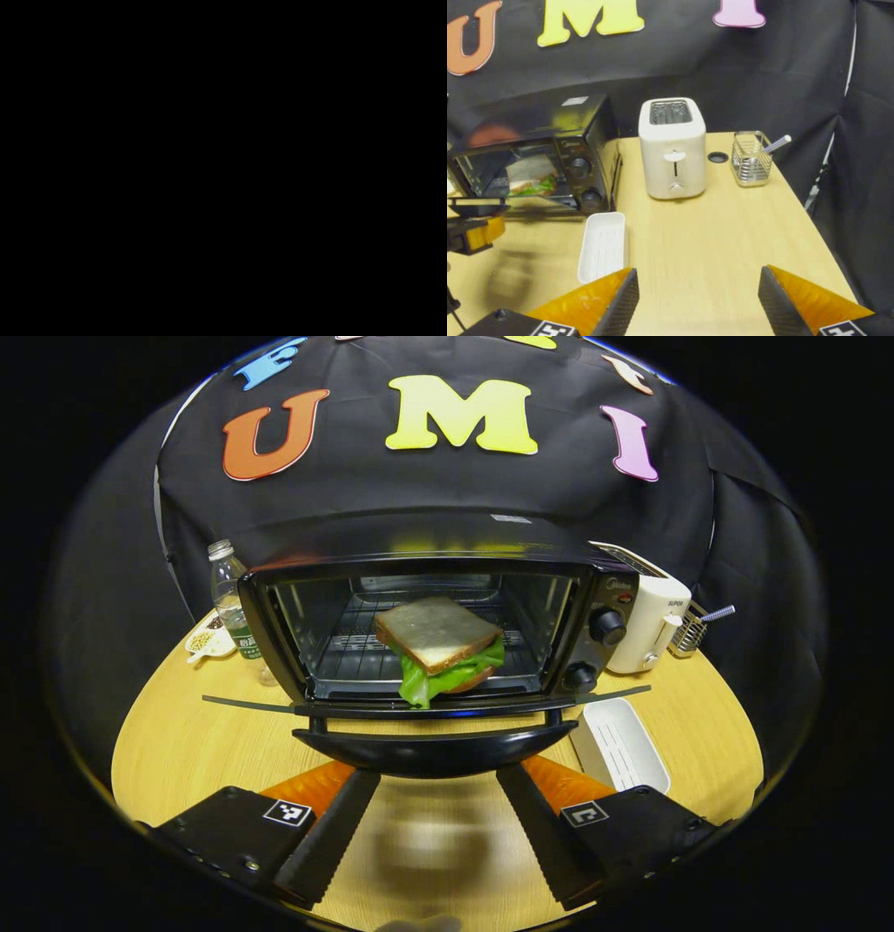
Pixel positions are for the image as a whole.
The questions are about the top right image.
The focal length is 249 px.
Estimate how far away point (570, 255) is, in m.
0.387
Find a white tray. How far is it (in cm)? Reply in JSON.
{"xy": [603, 246], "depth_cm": 39.2}
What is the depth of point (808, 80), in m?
0.724
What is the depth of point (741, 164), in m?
0.506
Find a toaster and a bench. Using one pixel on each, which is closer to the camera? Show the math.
Toaster: at (672, 146), depth ≈ 43.7 cm
Bench: at (695, 280), depth ≈ 35.3 cm
Comparison: 35.3 < 43.7
Closer: bench
